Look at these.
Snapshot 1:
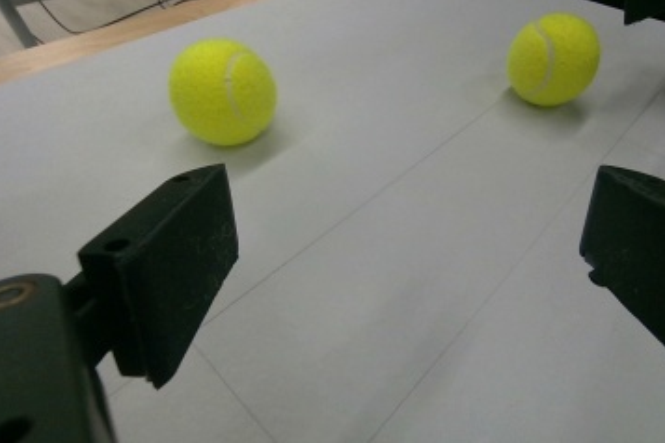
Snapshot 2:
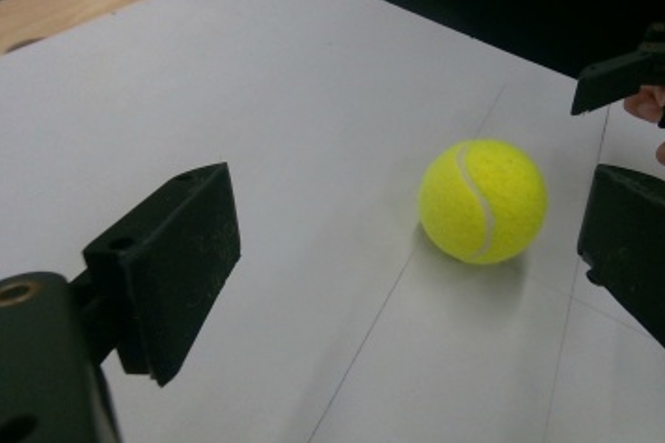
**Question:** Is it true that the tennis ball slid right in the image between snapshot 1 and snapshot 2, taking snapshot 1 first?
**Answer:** Yes

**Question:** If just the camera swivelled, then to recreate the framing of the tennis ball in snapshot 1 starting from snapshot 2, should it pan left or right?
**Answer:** Right

